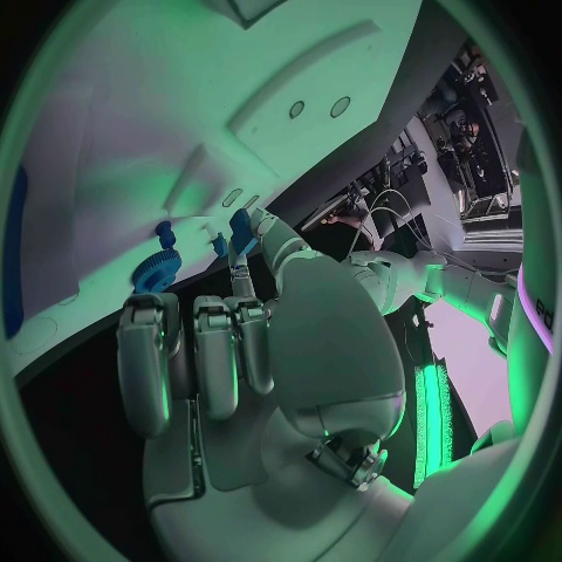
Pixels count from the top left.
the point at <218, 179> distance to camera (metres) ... 0.104
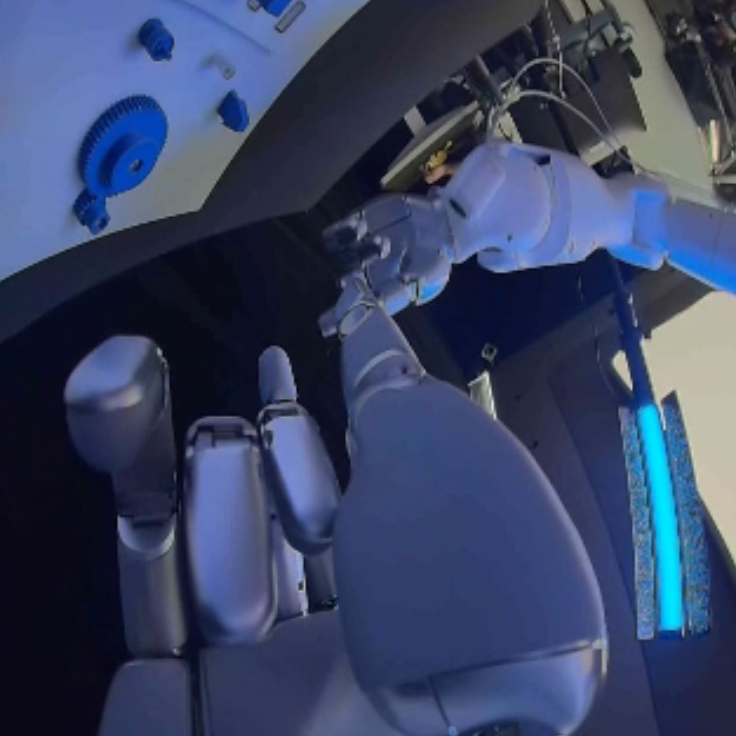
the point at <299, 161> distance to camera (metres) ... 0.443
